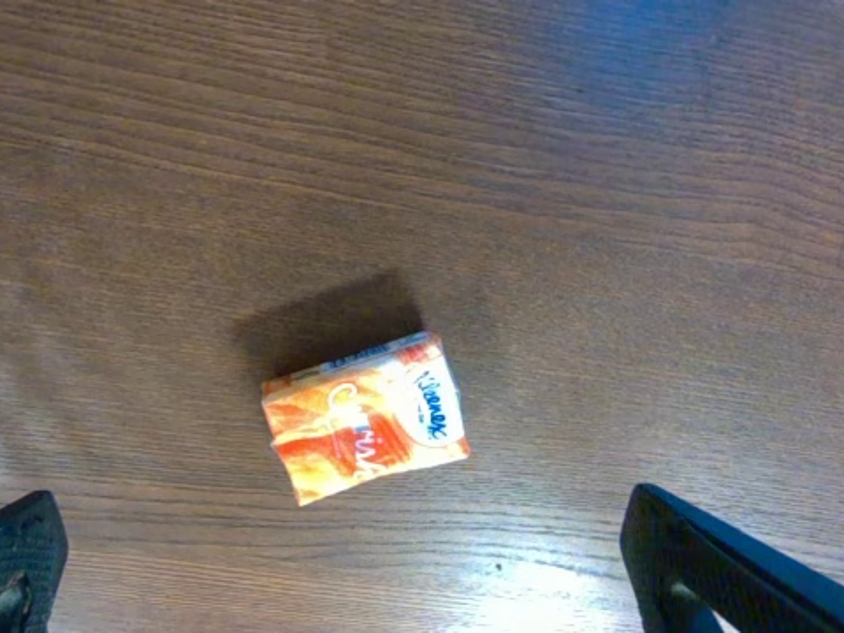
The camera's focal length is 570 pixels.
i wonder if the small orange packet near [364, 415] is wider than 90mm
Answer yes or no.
no
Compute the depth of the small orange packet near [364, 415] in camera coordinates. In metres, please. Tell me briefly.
The small orange packet near [364, 415] sits 0.227m from the camera.
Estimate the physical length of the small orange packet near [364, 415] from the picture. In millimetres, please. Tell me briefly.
The longest visible dimension of the small orange packet near [364, 415] is 77mm.
